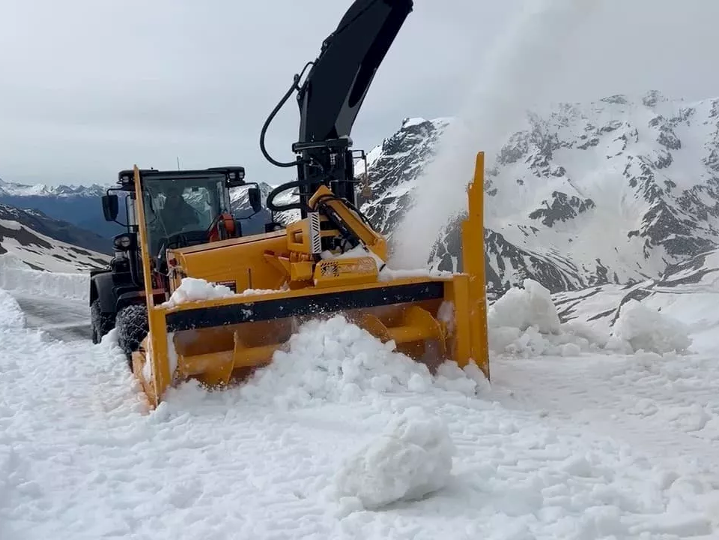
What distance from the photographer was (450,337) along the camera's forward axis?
5.38 m

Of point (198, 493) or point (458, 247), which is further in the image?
point (458, 247)

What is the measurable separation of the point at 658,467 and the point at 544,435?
2.20 feet

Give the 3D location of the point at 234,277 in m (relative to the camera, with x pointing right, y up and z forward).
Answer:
(-1.19, -0.07, 6.08)

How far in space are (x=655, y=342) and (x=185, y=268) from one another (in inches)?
183

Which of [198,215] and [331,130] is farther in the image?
[198,215]

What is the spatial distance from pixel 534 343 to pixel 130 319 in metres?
4.00

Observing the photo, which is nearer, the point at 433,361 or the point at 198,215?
the point at 433,361

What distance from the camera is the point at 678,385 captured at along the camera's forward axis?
508 centimetres

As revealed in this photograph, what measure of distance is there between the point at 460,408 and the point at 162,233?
14.8 feet

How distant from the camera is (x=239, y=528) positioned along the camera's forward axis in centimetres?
282

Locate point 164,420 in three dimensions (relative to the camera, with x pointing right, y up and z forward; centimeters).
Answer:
(-133, -103, 434)

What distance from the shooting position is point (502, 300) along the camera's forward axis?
23.3 ft

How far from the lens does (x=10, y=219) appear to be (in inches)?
1774

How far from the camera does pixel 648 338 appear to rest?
652 centimetres

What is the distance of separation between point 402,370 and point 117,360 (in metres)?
3.41

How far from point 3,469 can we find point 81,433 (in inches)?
32.5

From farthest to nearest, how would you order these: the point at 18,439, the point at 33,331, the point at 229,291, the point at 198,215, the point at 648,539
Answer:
the point at 33,331 → the point at 198,215 → the point at 229,291 → the point at 18,439 → the point at 648,539

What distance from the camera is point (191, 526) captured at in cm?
283

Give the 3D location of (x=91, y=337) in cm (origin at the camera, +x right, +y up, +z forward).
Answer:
(-407, -103, 961)

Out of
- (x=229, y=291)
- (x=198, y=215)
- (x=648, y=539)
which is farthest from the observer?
(x=198, y=215)

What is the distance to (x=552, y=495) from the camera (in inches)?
120

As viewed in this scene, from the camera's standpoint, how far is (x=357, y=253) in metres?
5.61
